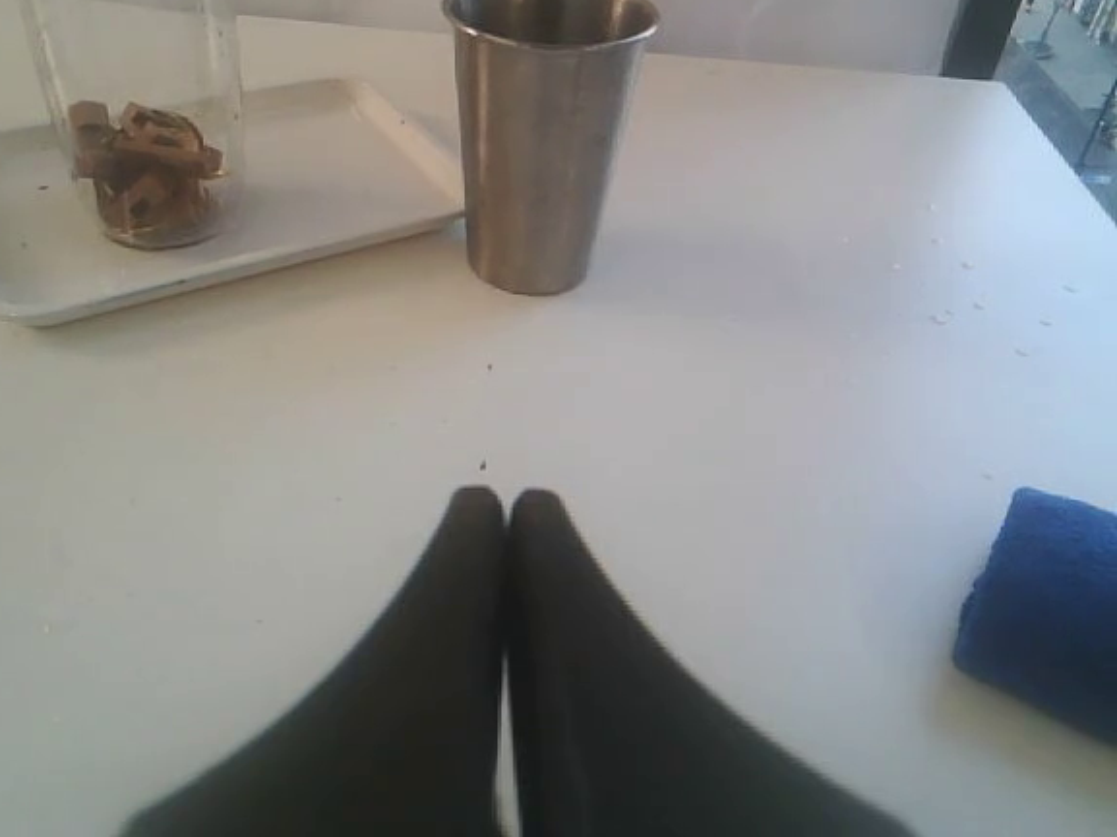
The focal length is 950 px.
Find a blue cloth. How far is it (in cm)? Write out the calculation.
Pixel: (1040, 611)
Edge pixels: (1035, 491), (1035, 704)
Span in pixels = 704 − 491 = 213 px
Actual span ≈ 6.1 cm
Depth = focal length × actual span / span in pixels = 950 × 6.1 / 213 = 27.2 cm
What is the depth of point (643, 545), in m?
0.334
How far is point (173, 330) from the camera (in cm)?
42.4
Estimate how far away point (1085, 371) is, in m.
0.425
